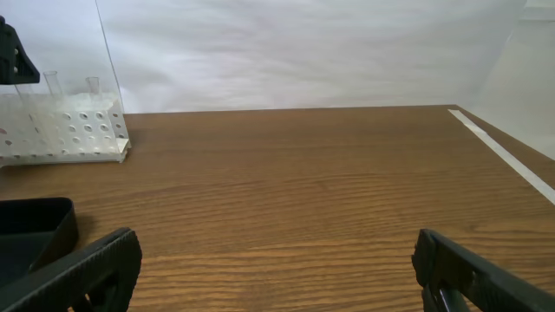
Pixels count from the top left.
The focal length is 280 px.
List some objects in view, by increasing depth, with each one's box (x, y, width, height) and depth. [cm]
black plastic bin: [0, 198, 78, 90], 31.2 cm
white test tube rack: [0, 72, 130, 95], 40.6 cm

